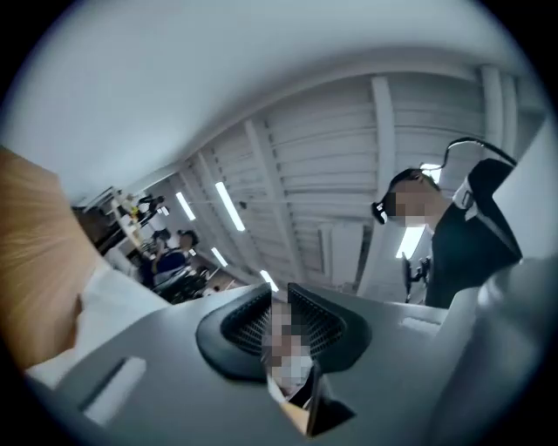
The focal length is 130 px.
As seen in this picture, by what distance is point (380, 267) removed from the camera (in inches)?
90.25

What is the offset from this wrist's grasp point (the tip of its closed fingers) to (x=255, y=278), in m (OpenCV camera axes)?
(-1.058, 2.568, 5.528)

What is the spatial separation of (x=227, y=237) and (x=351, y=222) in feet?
15.36

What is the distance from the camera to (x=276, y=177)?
2.25 metres

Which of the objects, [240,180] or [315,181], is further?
[240,180]

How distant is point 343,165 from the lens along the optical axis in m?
1.68

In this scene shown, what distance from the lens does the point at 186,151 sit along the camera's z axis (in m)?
2.51

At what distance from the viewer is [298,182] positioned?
87.58 inches

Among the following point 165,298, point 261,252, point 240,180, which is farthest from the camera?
point 261,252

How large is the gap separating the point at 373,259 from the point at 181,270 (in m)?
2.83

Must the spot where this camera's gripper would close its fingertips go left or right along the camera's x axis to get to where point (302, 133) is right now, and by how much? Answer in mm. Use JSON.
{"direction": "right", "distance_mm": 339}

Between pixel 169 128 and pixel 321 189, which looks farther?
pixel 321 189

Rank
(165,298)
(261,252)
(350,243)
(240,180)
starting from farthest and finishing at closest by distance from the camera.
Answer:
(261,252), (240,180), (350,243), (165,298)

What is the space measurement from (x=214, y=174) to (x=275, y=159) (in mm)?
1785

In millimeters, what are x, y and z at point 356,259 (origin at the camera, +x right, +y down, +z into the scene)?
(1396, 690, 2106)

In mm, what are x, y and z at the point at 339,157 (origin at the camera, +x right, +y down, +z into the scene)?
(857, -890, 1634)

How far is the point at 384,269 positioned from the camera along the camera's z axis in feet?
7.43

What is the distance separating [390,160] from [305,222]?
6.043 feet

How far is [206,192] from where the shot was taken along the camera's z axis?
164.89 inches

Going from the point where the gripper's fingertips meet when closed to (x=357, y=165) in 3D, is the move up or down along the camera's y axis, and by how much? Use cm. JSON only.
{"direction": "up", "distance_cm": 80.8}

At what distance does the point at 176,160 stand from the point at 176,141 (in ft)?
6.16

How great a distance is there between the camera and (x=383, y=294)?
2.69 meters

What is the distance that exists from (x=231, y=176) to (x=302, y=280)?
3.50 m

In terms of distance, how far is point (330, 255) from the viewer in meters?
2.41

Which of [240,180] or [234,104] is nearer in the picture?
[234,104]

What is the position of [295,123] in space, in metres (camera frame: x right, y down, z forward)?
(0.245, -1.415, 1.640)

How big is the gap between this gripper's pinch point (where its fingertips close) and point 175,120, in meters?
1.75
